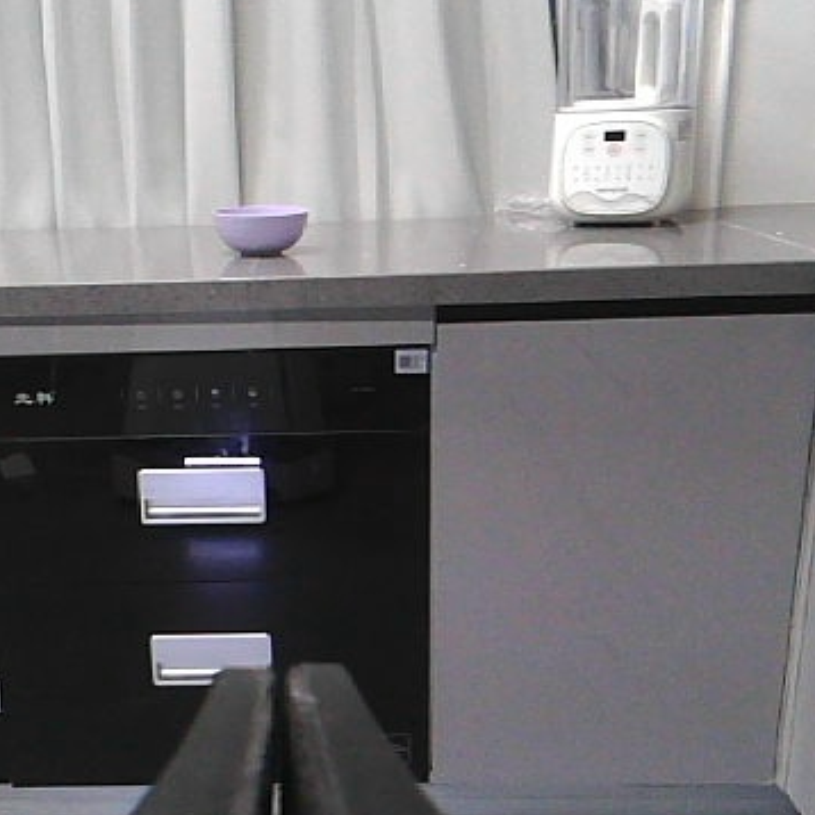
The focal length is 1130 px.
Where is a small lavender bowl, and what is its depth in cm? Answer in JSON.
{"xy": [256, 228], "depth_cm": 148.0}
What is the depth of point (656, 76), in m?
1.614
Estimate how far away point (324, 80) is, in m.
1.863
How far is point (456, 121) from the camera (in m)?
1.872
